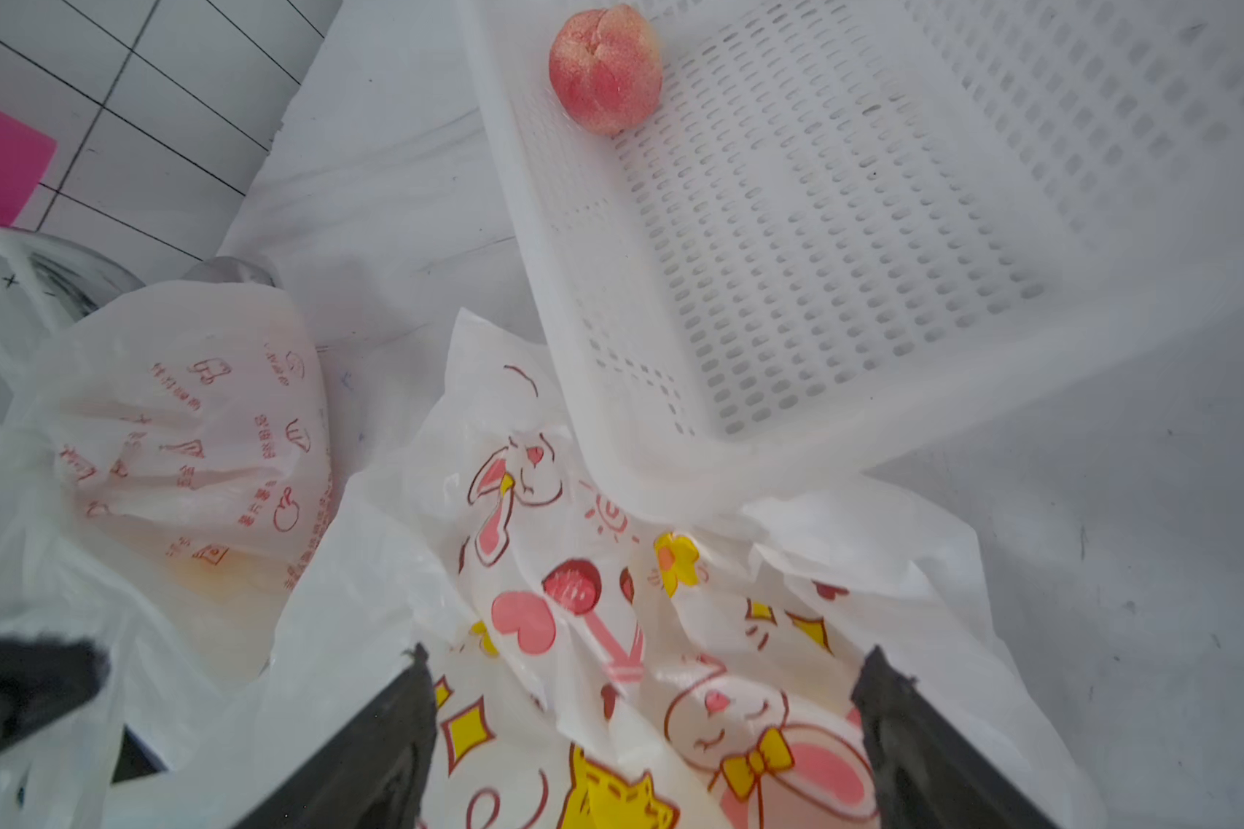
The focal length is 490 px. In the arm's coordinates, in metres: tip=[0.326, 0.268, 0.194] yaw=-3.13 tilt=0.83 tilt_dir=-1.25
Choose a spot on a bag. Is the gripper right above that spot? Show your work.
Bag: pixel (644, 658)
Going straight down, the gripper lands at: (735, 640)
Error right in the picture ≈ -0.035 m
Error up in the picture ≈ -0.007 m
Picture right, in the arm's axes = (cos(yaw), sin(yaw)) = (cos(-3.13), sin(-3.13)) = (-1.000, -0.012)
Picture up, in the arm's axes = (-sin(yaw), cos(yaw)) = (0.012, -1.000)
Move = error right × picture right + error up × picture up = -0.035 × (-1.000, -0.012) + (-0.007) × (0.012, -1.000) = (0.035, 0.007) m
Goal = tip + move = (0.326, 0.268) + (0.035, 0.007) = (0.361, 0.275) m
Length of the move = √(0.035² + 0.007²) = 0.036 m
Lined up (within 0.02 m)? 0.036 ≥ 0.02, so no
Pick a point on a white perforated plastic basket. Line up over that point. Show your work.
White perforated plastic basket: pixel (940, 188)
Going straight down, the gripper lands at: (735, 640)
Error right in the picture ≈ 0.118 m
Error up in the picture ≈ 0.219 m
Picture right, in the arm's axes = (cos(yaw), sin(yaw)) = (cos(-3.13), sin(-3.13)) = (-1.000, -0.012)
Picture up, in the arm's axes = (-sin(yaw), cos(yaw)) = (0.012, -1.000)
Move = error right × picture right + error up × picture up = 0.118 × (-1.000, -0.012) + 0.219 × (0.012, -1.000) = (-0.115, -0.220) m
Goal = tip + move = (0.326, 0.268) + (-0.115, -0.220) = (0.211, 0.048) m
Length of the move = √((-0.115)² + (-0.220)²) = 0.248 m
Lined up before the move (within 0.02 m)? 0.248 ≥ 0.02, so no
